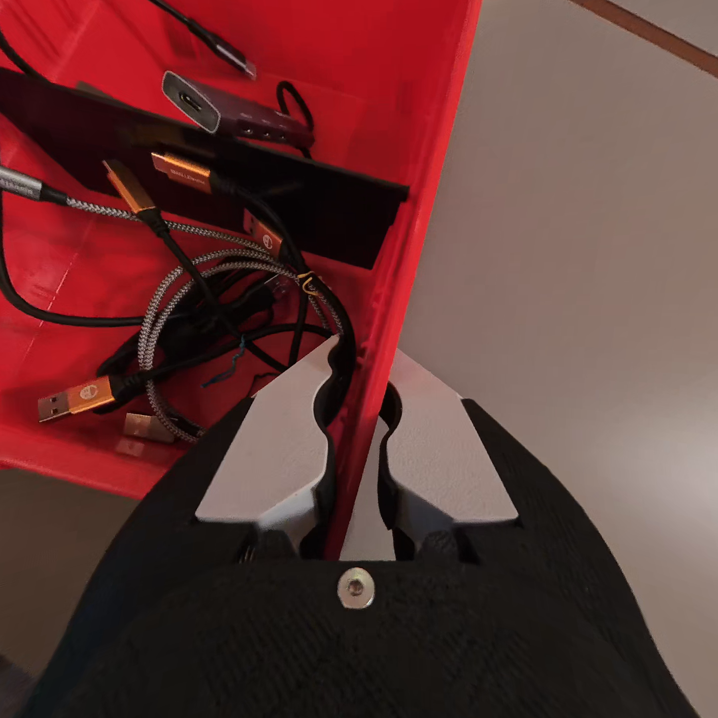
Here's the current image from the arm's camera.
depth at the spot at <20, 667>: 16cm
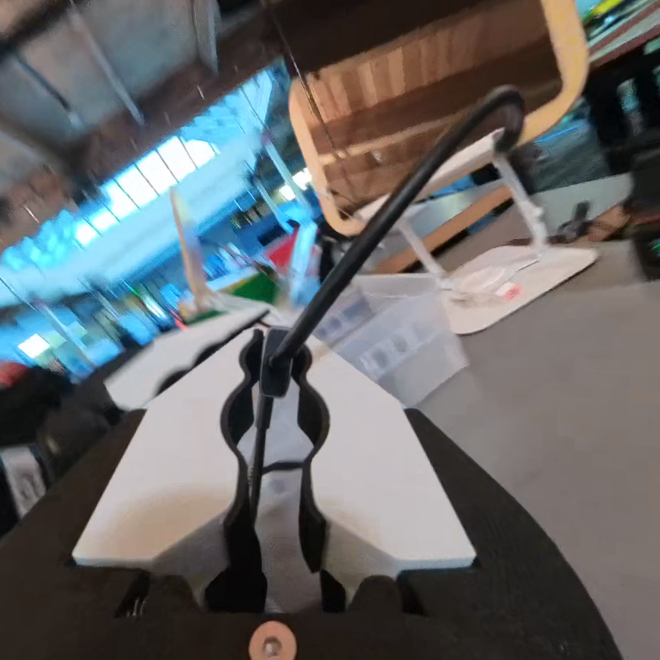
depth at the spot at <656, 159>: 40cm
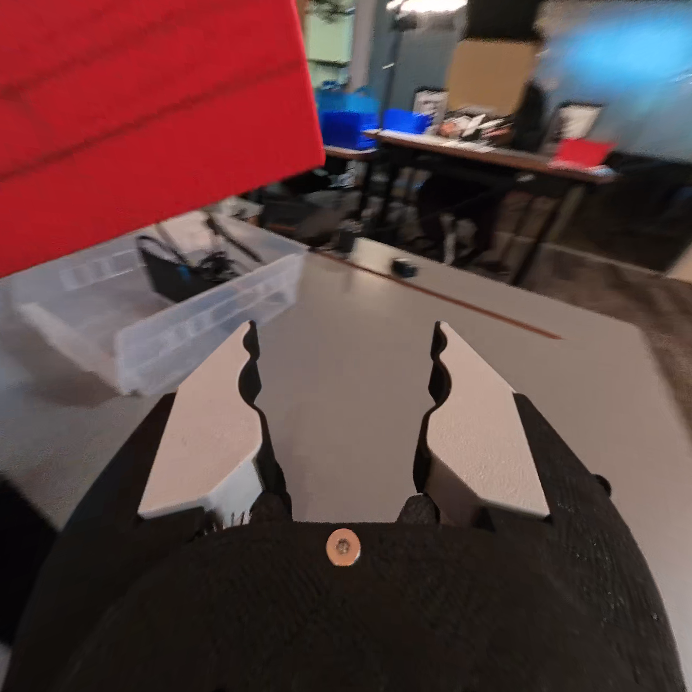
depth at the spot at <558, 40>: 255cm
